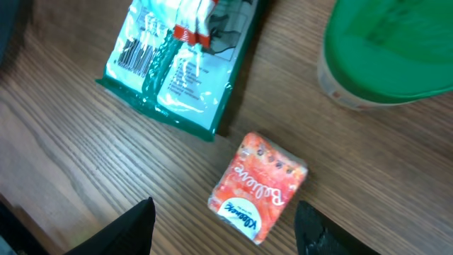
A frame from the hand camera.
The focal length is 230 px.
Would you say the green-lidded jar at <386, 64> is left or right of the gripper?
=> right
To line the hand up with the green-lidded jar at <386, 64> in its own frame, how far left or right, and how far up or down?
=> 0.070 meters to the right, 0.055 meters up
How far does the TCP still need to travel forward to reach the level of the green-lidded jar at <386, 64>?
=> about 0.029 meters
